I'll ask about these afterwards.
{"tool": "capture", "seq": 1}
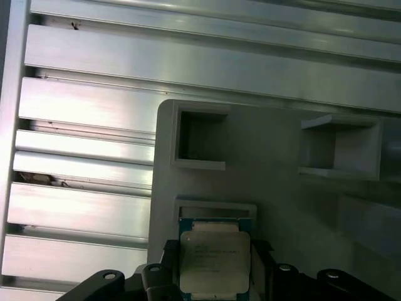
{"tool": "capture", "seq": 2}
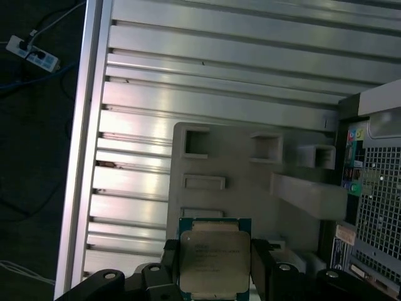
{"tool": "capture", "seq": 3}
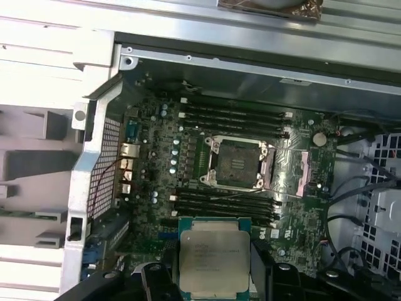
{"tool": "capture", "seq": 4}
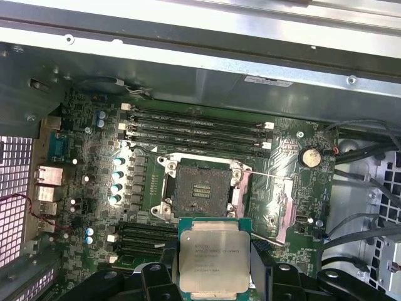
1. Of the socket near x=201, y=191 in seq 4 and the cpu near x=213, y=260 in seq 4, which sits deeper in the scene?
That's the socket.
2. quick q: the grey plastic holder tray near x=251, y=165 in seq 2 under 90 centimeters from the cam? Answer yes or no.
Yes
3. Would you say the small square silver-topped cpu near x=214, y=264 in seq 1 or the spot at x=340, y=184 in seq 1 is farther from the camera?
I'd go with the spot at x=340, y=184 in seq 1.
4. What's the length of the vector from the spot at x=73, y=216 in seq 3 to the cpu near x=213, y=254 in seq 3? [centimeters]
Roughly 12.8 centimeters in a straight line.
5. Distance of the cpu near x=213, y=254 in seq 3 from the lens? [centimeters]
Estimated at 15.0 centimeters.
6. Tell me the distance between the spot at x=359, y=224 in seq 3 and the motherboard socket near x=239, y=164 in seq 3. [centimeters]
~20.5 centimeters
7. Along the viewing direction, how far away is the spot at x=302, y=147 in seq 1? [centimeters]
Approximately 18.3 centimeters.
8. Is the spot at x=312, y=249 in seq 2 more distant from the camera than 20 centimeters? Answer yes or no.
Yes
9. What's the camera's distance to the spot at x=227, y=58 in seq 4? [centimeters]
Depth: 12.0 centimeters.
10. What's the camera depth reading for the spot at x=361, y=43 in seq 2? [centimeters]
Estimated at 35.5 centimeters.
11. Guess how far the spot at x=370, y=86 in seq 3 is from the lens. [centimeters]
Maybe 21.3 centimeters.
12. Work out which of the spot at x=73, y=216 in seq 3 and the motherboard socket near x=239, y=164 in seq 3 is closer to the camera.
Should be the spot at x=73, y=216 in seq 3.
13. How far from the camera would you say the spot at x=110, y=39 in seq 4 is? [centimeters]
Maybe 11.8 centimeters.
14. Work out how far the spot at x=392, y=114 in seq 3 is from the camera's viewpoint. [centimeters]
32.5 centimeters.
